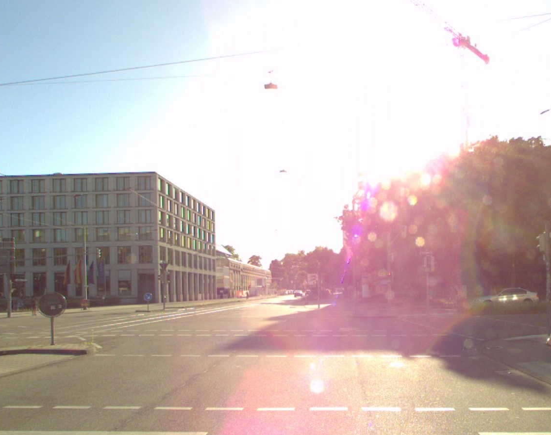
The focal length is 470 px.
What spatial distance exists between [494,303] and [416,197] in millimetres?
20922

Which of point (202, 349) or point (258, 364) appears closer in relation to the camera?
point (258, 364)

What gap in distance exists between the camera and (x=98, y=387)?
7.86 meters

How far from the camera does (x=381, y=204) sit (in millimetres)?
46356

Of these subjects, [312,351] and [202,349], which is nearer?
[312,351]

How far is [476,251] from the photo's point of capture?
40.9 m

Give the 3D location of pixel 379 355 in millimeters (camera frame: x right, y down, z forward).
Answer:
(2498, 3239, 10660)

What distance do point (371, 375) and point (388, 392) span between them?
1.42 metres

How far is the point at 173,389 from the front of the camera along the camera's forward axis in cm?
749

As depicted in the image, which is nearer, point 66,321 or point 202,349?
point 202,349

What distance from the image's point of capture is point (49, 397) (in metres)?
7.16

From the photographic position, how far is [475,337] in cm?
1401

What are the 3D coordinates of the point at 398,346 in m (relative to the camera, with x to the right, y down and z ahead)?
(3.44, 3.53, 12.42)

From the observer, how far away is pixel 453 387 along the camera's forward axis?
697cm

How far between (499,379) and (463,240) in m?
35.5

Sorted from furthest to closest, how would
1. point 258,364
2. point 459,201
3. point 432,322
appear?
point 459,201, point 432,322, point 258,364

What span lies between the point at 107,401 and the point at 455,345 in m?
9.44

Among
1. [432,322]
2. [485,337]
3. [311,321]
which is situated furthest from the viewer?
[311,321]

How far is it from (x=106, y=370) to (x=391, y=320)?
14.8 m

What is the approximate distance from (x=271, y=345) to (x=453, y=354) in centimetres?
525

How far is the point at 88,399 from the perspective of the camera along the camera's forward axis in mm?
6926

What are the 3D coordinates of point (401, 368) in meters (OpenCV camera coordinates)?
(2.55, 2.99, 8.96)

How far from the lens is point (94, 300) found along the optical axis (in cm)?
7223
